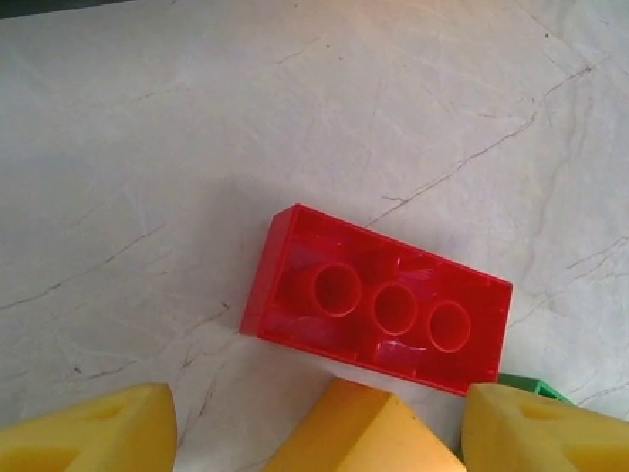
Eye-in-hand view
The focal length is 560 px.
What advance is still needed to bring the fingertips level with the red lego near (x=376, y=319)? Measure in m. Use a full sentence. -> Projected onto the approach axis, the distance from the fingertips to the red lego near (x=376, y=319) comes to 0.040 m.
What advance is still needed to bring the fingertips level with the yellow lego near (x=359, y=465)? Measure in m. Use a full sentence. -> Projected onto the approach axis, the distance from the fingertips to the yellow lego near (x=359, y=465) comes to 0.012 m.
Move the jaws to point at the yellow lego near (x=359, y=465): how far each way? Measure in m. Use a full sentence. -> In the wrist camera view, aligning the jaws with the yellow lego near (x=359, y=465) takes a move of 0.008 m right and 0.027 m down.
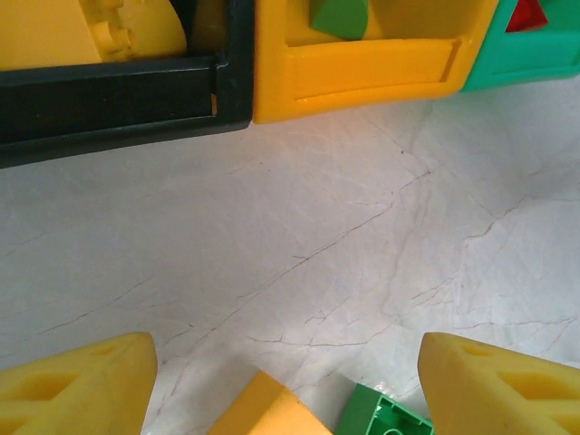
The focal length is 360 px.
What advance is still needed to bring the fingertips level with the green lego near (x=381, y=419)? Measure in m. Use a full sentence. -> Projected onto the approach axis, the distance from the fingertips to the green lego near (x=381, y=419) comes to 0.032 m.
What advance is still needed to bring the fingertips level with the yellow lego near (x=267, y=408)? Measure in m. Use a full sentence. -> Projected onto the approach axis, the distance from the fingertips to the yellow lego near (x=267, y=408) comes to 0.014 m.
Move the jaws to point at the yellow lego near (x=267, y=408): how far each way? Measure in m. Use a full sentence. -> In the wrist camera view, aligning the jaws with the yellow lego near (x=267, y=408) takes a move of 0.007 m left and 0.041 m down.
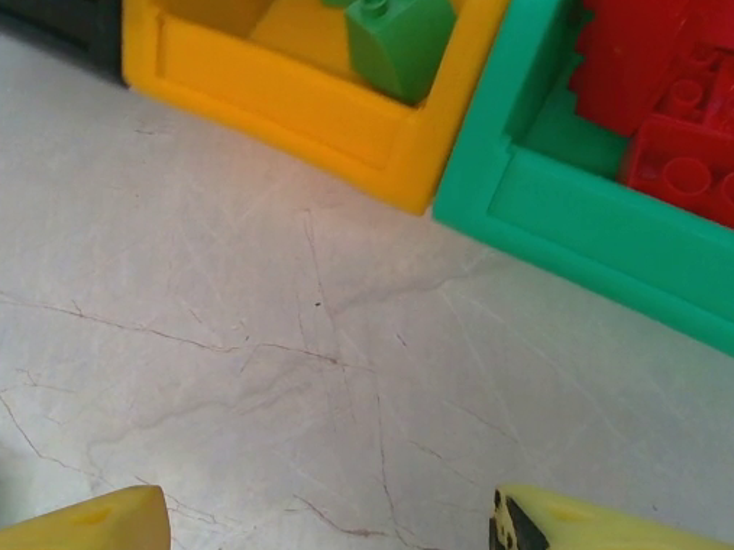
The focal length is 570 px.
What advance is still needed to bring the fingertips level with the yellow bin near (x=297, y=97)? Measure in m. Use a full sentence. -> Projected onto the approach axis, the distance from the fingertips to the yellow bin near (x=297, y=97) comes to 0.109 m.
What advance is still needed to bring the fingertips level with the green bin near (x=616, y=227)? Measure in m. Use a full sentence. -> Projected onto the approach axis, the distance from the fingertips to the green bin near (x=616, y=227) comes to 0.068 m.
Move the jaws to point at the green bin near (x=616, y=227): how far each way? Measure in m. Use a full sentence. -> In the wrist camera view, aligning the jaws with the green bin near (x=616, y=227) takes a move of 0.073 m right and 0.026 m up.
